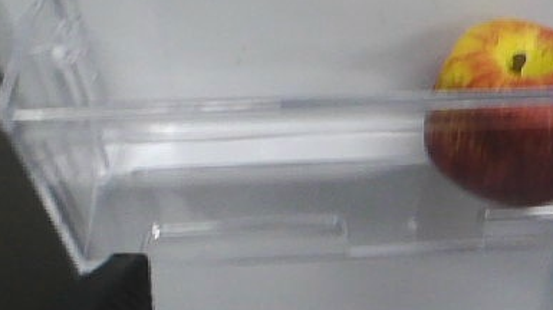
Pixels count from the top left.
L/R offset from the jaws to the fridge located at (224, 2) ... left by 5.6 cm
the fridge located at (224, 2) forward distance from tips along the gripper's axis ... 19.7 cm
Wrist image vertical direction from the tool axis for the fridge located at (224, 2) ... up
